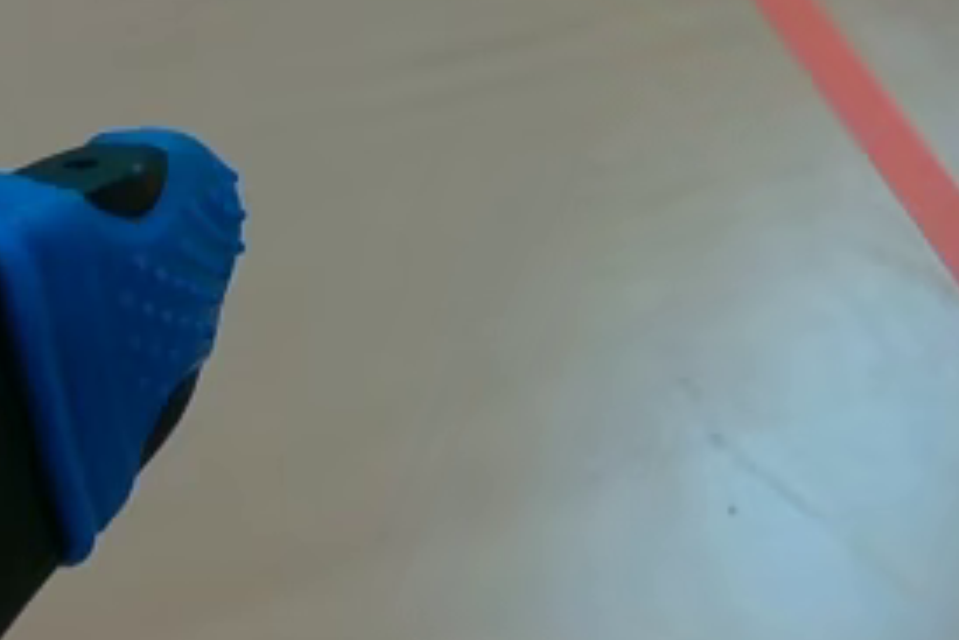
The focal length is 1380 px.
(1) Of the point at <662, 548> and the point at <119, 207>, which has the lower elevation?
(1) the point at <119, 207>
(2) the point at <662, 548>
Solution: 2
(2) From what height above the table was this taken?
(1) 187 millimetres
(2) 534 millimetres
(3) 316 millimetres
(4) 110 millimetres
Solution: 3
